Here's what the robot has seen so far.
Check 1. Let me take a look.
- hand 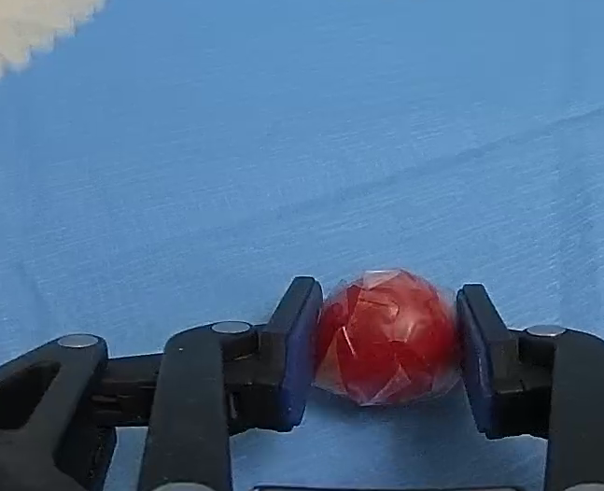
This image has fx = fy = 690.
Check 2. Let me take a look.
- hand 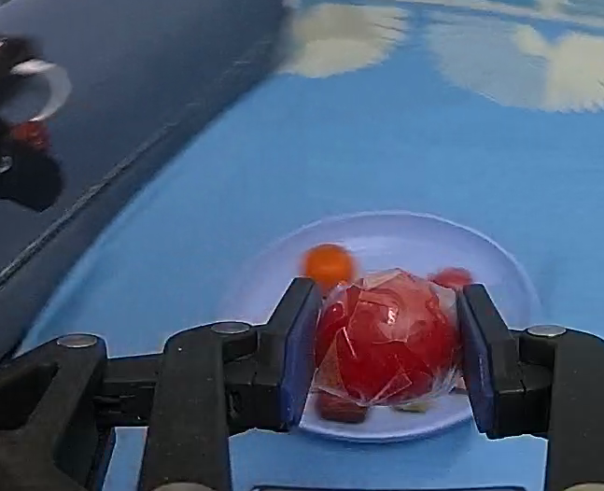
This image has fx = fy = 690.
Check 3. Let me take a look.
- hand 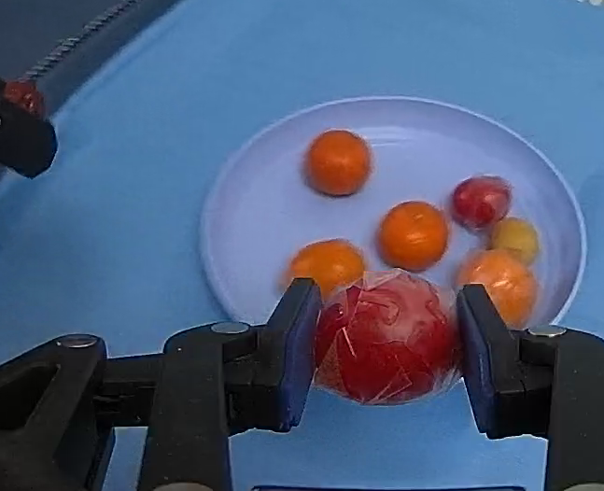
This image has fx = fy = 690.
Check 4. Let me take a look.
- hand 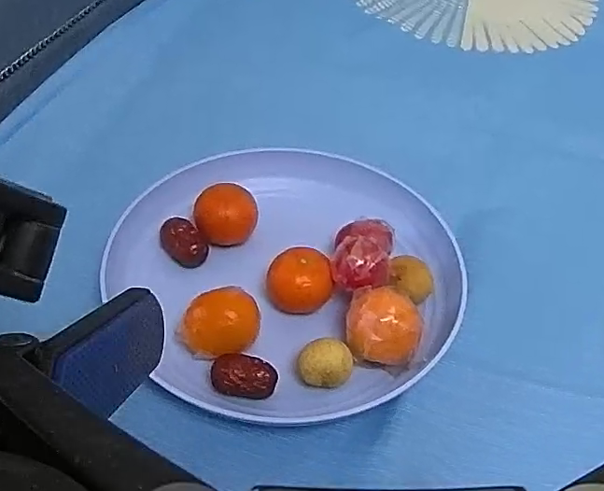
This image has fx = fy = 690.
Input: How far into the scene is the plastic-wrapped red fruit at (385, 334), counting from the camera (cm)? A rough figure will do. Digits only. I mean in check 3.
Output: 13
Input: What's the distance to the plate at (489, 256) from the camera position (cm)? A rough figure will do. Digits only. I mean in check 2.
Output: 47
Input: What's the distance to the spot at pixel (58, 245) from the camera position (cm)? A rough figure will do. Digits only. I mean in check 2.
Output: 51
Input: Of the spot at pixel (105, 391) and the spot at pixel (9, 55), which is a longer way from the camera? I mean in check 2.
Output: spot at pixel (9, 55)
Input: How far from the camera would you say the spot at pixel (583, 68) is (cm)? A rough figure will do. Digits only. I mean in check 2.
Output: 68
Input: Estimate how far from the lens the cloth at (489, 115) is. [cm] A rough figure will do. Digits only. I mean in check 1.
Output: 23
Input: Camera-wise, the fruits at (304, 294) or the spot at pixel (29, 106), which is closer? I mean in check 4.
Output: fruits at (304, 294)
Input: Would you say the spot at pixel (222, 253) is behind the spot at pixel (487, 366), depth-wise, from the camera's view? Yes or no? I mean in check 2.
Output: yes
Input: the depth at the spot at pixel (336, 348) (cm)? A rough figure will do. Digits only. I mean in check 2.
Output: 13
